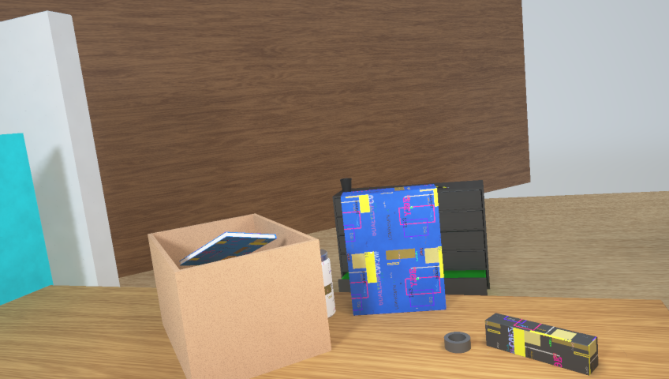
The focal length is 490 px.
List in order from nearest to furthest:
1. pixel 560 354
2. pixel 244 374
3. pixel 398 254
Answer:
pixel 560 354 < pixel 244 374 < pixel 398 254

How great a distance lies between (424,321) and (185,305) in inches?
19.35

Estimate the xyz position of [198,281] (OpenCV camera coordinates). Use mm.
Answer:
(-226, 153, 819)

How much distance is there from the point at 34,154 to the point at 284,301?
4.563 ft

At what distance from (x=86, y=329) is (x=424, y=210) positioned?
85.2cm

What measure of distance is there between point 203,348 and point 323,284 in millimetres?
237

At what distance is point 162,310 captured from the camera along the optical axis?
3.627ft

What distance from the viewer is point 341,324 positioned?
1057mm

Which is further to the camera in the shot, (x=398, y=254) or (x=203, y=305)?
(x=398, y=254)

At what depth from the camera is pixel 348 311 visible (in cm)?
112.5

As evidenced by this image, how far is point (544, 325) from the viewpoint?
845 millimetres

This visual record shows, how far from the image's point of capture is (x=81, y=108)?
177.5 centimetres

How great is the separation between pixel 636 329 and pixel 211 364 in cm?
76.4

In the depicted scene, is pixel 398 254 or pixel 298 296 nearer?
pixel 298 296

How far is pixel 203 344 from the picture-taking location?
2.730 feet

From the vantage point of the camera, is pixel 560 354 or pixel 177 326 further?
pixel 177 326

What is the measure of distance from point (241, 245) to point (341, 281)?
190.5 centimetres

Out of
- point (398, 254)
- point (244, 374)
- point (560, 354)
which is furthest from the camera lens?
point (398, 254)

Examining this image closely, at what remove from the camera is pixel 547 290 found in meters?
2.645

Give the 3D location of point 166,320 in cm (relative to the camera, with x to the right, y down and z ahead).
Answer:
(-36.0, 28.0, 105.8)

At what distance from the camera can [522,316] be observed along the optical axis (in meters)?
1.004

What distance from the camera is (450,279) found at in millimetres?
2675

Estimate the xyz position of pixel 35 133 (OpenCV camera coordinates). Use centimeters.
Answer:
(-107.6, -20.3, 177.6)
